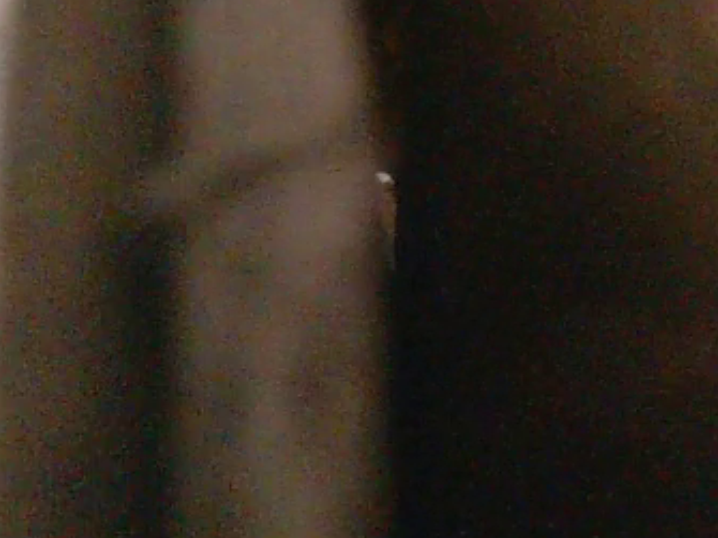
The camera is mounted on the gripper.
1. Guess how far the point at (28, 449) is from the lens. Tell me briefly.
0.169 m, roughly.
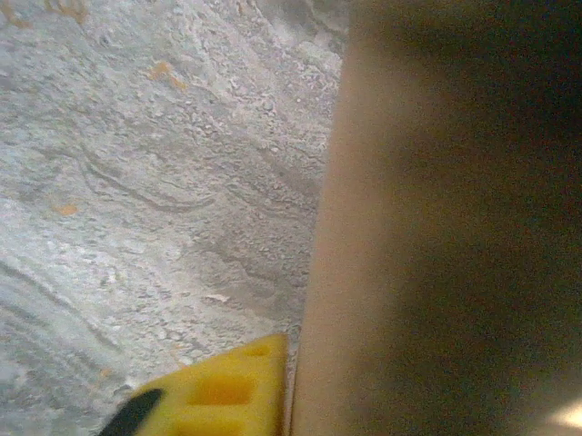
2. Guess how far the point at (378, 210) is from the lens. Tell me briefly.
0.140 m, roughly.
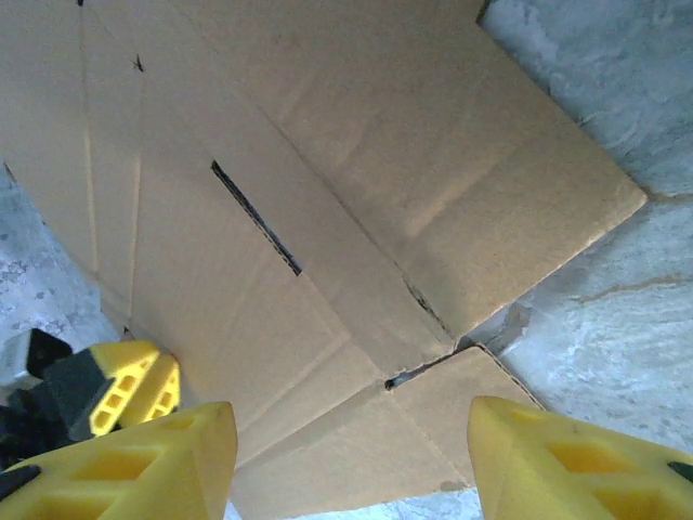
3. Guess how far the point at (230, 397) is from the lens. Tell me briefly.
0.282 m, roughly.
